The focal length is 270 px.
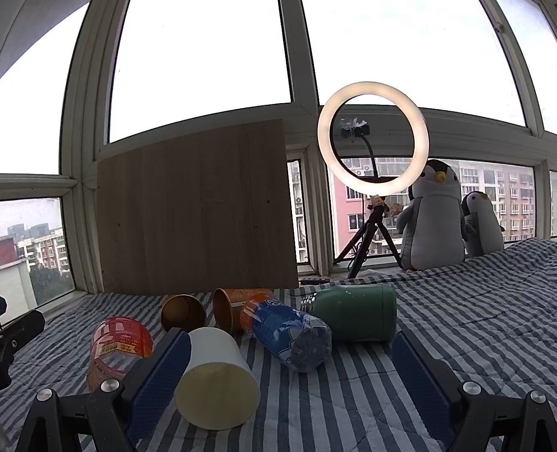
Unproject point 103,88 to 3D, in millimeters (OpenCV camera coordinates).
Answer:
(-598, -493, 675)

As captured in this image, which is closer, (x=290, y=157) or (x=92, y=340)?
(x=92, y=340)

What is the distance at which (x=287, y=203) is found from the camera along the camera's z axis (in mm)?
612

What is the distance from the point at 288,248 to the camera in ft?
1.99

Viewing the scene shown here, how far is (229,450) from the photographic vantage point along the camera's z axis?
15.5 cm

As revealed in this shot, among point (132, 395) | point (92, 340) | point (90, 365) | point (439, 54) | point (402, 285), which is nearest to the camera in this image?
point (132, 395)

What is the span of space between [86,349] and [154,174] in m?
0.46

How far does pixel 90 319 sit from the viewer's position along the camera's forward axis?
1.519ft

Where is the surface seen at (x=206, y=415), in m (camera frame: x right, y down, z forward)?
(-0.064, 0.159, 0.177)

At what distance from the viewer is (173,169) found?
637 mm

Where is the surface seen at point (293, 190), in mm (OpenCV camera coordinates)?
(39, -97, 714)

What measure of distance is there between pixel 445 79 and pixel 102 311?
119.8 cm

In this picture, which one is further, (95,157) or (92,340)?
(95,157)

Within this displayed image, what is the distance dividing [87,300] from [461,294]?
89.2cm

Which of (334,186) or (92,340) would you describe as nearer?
(92,340)

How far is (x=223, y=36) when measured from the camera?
66.6 cm

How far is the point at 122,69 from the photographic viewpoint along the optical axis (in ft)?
2.26

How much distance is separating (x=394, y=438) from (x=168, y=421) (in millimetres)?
207

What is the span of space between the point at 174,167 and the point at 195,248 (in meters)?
0.22

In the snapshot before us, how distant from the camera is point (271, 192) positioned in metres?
0.61

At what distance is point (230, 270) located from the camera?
24.20 inches

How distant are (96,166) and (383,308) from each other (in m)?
0.86

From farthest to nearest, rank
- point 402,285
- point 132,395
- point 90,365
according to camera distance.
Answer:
point 402,285 → point 90,365 → point 132,395
